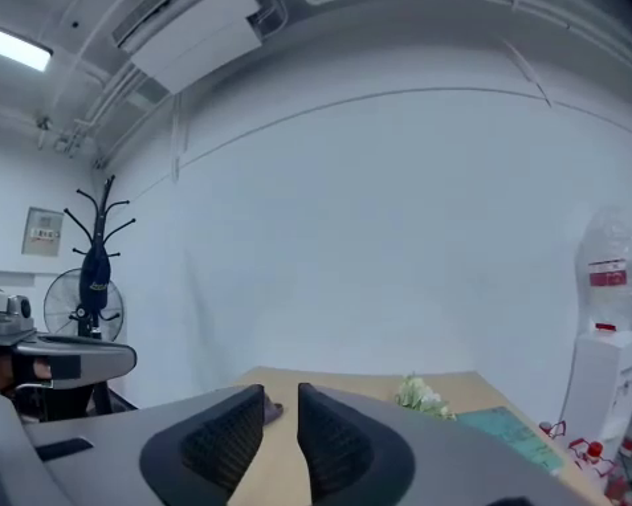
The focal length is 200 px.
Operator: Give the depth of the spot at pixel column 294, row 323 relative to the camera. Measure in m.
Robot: 0.98 meters.
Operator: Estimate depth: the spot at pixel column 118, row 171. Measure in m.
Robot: 1.99 meters.
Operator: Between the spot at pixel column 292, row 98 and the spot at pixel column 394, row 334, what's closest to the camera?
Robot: The spot at pixel column 394, row 334.
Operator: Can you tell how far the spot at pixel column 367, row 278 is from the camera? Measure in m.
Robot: 0.95 meters.
